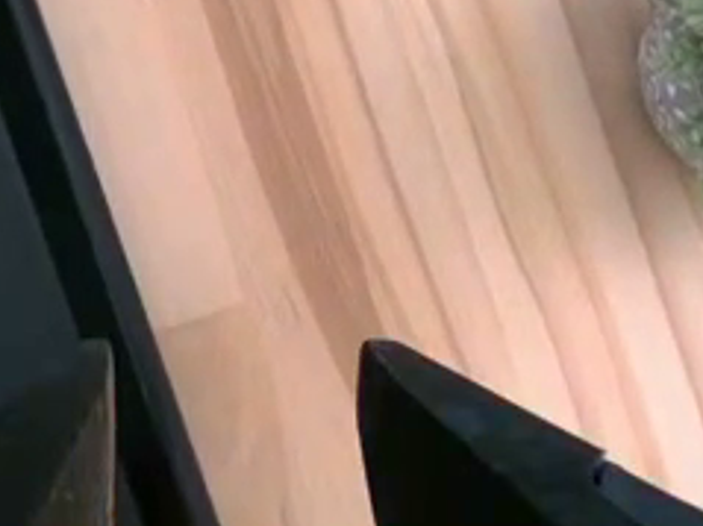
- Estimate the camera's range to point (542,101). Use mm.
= 405
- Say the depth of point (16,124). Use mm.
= 321
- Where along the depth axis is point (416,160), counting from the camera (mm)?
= 382
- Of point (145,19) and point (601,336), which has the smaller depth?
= point (145,19)
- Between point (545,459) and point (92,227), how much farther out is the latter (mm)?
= 242
